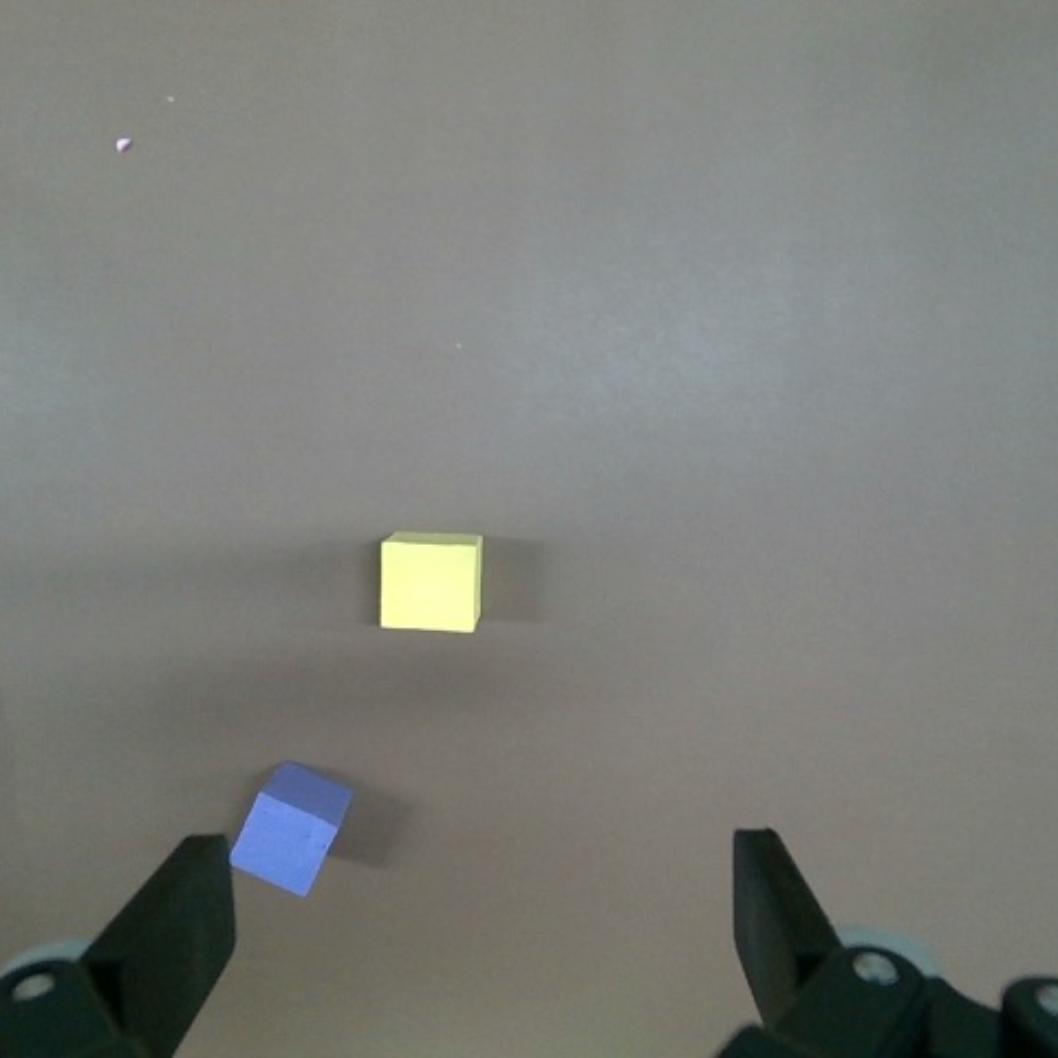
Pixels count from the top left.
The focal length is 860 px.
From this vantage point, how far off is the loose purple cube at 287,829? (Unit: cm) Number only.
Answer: 59.0
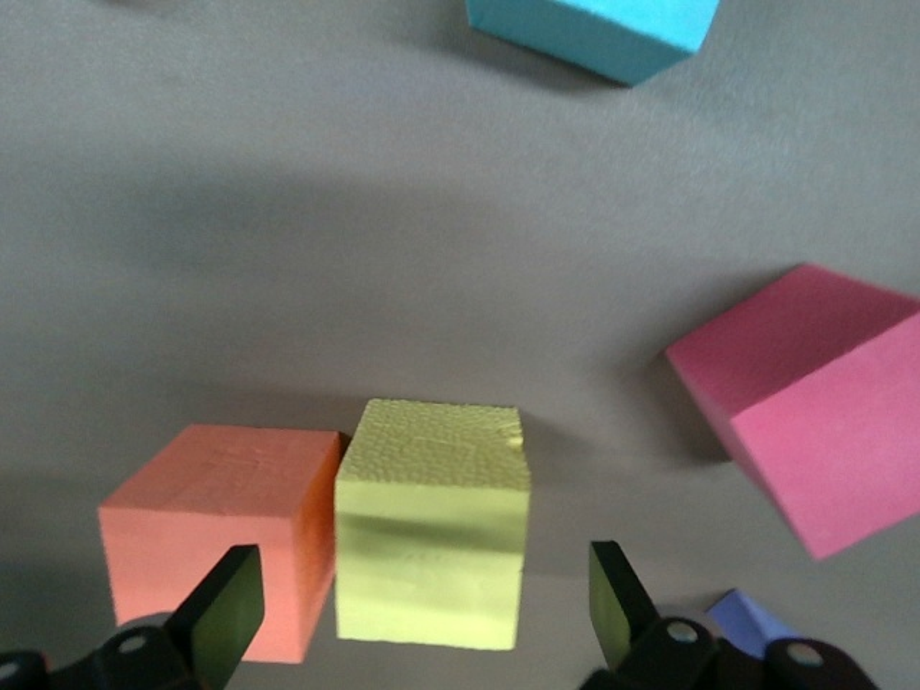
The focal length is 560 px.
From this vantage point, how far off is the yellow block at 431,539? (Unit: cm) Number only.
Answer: 16.7
